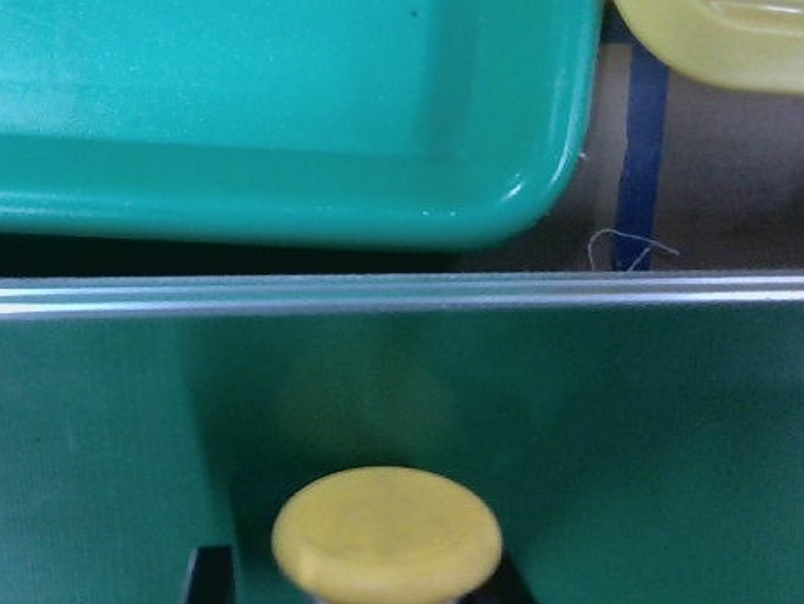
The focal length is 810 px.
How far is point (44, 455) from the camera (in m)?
0.150
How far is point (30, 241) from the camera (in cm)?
20.0
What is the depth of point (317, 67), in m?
0.203
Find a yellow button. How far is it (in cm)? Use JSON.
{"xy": [378, 542], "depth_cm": 13.2}
